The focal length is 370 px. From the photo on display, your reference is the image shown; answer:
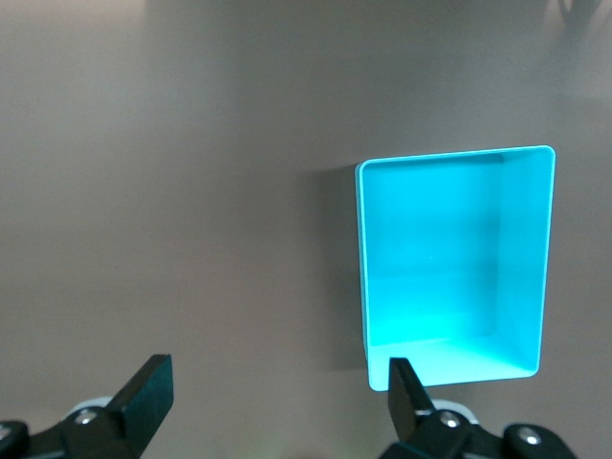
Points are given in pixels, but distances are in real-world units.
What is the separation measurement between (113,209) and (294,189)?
0.24m

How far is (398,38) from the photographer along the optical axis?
45.5cm

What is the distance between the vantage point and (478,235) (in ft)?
1.73

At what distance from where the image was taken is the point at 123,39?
1.477 feet

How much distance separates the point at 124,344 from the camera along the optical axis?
533 mm

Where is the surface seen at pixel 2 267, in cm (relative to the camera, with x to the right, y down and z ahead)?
(-42.2, 5.0, 50.6)

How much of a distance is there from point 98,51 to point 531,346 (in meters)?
0.66

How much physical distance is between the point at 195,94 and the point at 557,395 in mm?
694

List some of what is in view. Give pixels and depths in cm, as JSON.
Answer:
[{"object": "box", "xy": [521, 259], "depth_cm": 48.1}]

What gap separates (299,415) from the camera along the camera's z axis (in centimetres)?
56.5

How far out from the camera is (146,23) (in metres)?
0.45

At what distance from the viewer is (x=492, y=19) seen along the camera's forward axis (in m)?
0.46

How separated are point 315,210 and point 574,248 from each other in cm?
38.2

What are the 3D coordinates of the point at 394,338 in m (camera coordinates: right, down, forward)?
(0.128, 0.159, 0.547)

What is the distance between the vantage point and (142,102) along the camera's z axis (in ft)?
1.52
